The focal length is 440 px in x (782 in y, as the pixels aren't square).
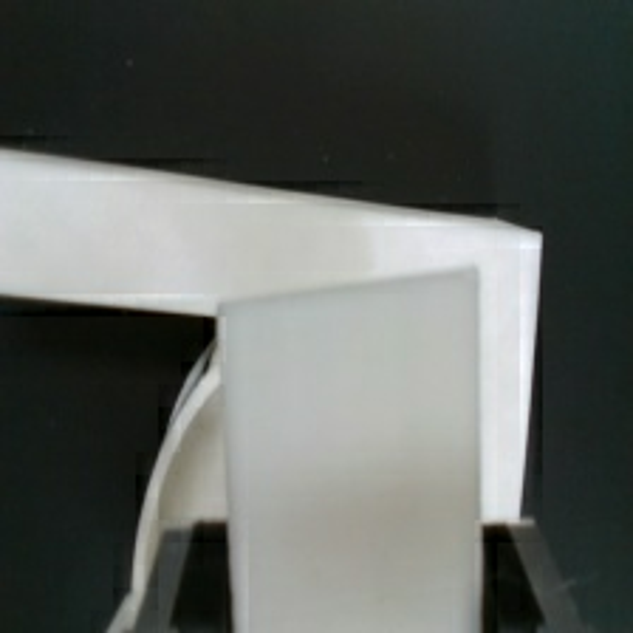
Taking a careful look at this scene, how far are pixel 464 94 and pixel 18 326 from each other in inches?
6.16

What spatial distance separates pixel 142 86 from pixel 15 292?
5.1 cm

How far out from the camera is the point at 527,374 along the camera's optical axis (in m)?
0.14

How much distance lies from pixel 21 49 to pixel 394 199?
12.1 cm

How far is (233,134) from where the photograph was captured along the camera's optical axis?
0.484 ft

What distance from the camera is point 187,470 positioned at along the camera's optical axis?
0.13 metres

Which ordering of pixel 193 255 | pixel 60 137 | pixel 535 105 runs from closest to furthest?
pixel 193 255 → pixel 60 137 → pixel 535 105

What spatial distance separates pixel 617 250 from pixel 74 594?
0.21 m

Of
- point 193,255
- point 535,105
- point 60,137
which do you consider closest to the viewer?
point 193,255

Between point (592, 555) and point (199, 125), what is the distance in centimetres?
18.3

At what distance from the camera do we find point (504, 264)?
135mm

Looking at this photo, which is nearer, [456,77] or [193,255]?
[193,255]

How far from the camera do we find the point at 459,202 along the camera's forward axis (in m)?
0.16

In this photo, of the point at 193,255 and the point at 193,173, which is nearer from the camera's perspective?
the point at 193,255

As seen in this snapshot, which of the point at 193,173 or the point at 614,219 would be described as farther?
the point at 614,219

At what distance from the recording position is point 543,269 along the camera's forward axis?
0.17 meters

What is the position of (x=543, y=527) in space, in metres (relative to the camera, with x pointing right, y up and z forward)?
(0.090, -0.049, 0.182)

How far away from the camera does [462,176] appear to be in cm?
16.1

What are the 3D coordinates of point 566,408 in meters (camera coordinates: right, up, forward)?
(0.097, -0.022, 0.177)

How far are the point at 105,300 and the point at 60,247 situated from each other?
1.3 cm

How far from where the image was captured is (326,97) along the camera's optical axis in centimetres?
15.1

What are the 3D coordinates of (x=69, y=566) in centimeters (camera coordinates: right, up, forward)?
(-8.8, -5.0, 15.7)

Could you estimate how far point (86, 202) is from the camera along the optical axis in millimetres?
114
